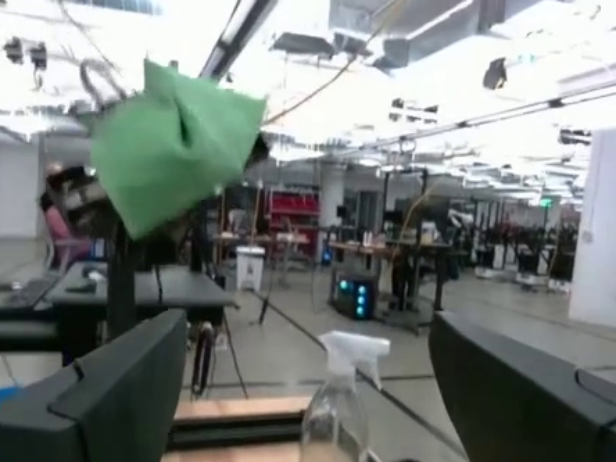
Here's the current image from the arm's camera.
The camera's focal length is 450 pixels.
How much should the end effector move right or left, up or down, and forward or back to get to the green cloth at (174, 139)?
7.3 centimeters left, then 2.1 centimeters up, then 20.9 centimeters forward.

